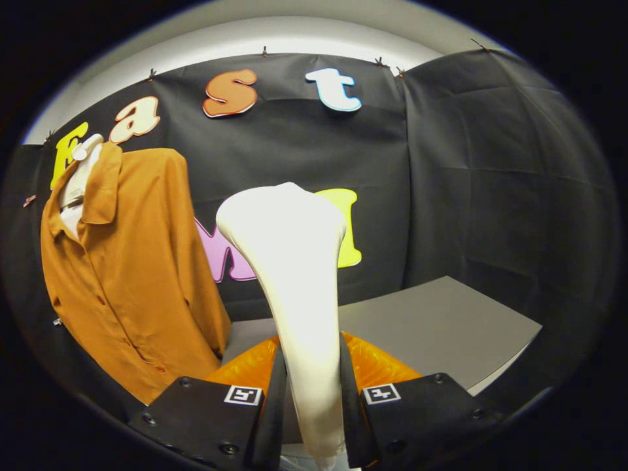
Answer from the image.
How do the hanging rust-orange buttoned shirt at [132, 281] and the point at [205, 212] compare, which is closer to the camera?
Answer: hanging rust-orange buttoned shirt at [132, 281]
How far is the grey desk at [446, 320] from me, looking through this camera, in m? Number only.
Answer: 0.287
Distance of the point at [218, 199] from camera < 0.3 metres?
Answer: no
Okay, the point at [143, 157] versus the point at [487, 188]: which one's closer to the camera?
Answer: point at [143, 157]
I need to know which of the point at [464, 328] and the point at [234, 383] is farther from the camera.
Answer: point at [464, 328]
